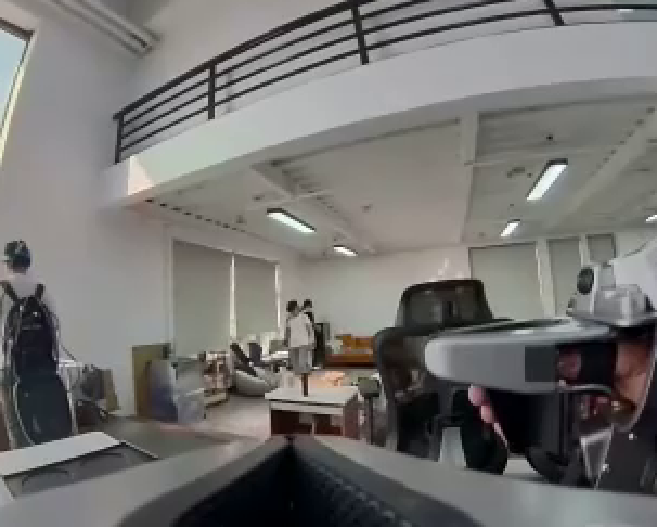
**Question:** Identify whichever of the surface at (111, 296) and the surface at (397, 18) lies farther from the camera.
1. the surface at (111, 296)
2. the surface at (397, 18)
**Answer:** 1

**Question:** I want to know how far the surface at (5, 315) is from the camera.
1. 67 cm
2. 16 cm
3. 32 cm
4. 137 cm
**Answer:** 4

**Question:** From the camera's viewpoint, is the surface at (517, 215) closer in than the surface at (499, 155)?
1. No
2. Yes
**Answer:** 1

